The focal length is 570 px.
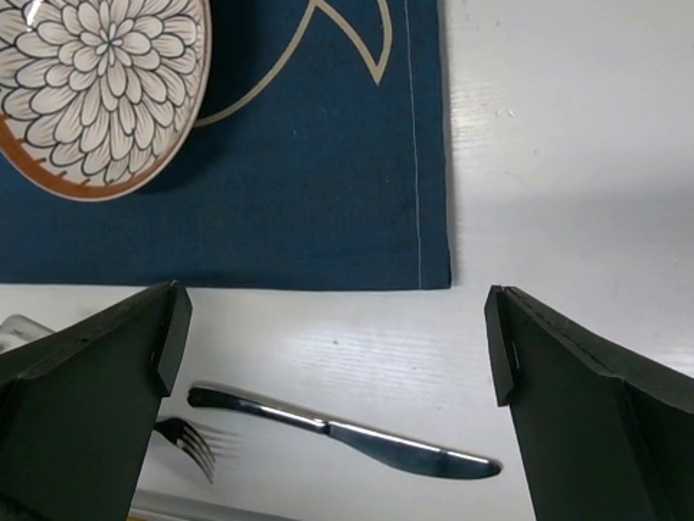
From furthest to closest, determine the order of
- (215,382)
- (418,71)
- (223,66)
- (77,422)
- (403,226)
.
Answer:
(215,382)
(223,66)
(403,226)
(418,71)
(77,422)

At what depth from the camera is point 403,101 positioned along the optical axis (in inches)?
12.18

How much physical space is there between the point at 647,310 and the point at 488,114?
13.1 centimetres

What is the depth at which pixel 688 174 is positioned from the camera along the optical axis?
0.879 ft

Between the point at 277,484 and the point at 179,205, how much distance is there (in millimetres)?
208

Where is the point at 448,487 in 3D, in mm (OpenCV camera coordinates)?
(63, 141, 360)

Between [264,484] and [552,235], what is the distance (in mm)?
269

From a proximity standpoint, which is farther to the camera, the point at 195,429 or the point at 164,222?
the point at 195,429

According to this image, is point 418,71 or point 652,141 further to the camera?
point 418,71

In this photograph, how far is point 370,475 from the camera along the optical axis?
0.38 meters

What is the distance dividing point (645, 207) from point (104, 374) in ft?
0.86

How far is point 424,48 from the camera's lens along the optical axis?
298mm

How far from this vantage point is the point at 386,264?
336 mm

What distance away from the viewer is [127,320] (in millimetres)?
121

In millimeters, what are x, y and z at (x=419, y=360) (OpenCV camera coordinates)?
(44, 60, 347)

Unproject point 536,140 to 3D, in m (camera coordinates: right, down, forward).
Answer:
(0.099, -0.063, 0.291)

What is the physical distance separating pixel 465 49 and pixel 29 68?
308 mm

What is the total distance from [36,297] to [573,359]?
1.539 feet

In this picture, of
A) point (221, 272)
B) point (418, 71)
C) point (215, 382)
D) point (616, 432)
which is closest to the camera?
point (616, 432)

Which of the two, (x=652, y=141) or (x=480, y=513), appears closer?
(x=652, y=141)

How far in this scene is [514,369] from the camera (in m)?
0.13

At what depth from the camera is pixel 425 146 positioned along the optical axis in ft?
1.02

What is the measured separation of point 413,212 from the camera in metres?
0.32
